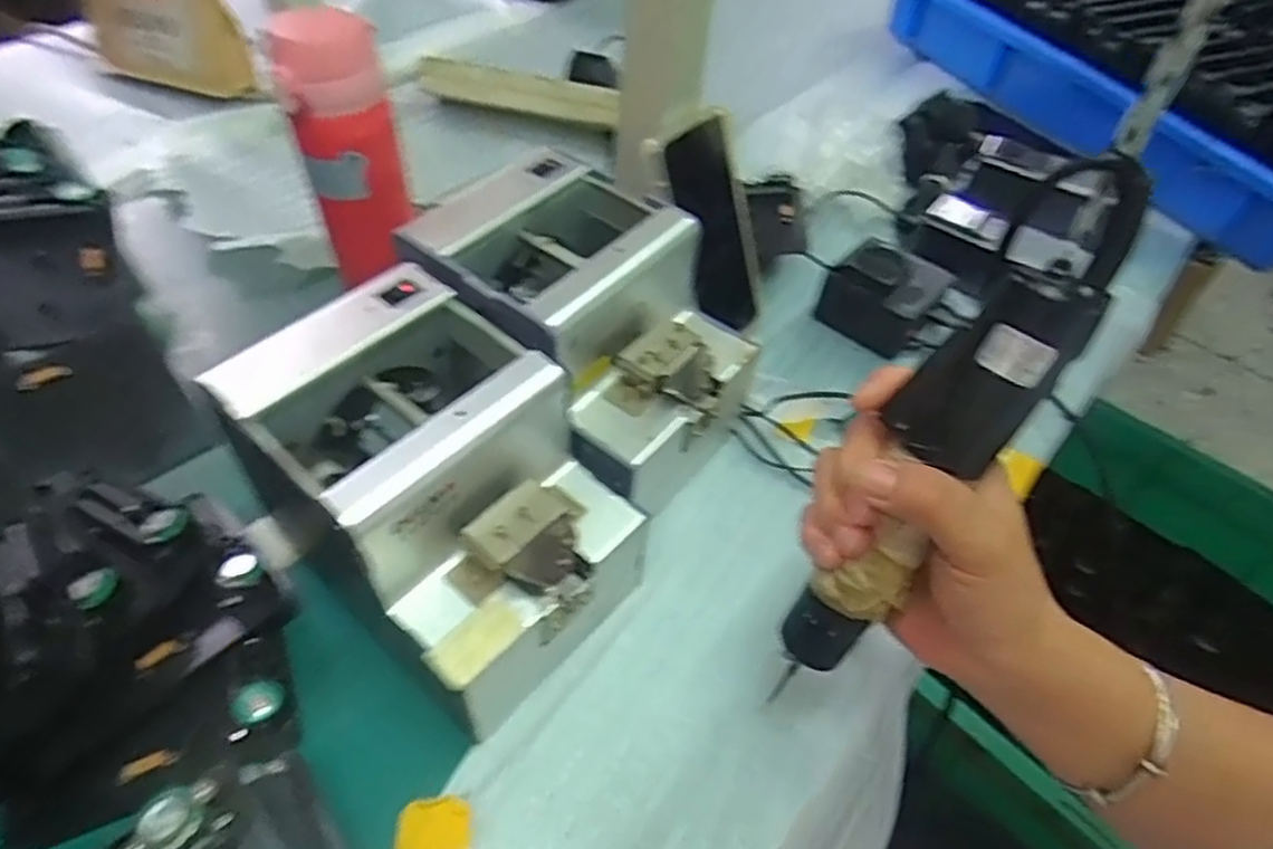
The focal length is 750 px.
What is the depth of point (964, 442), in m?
0.288
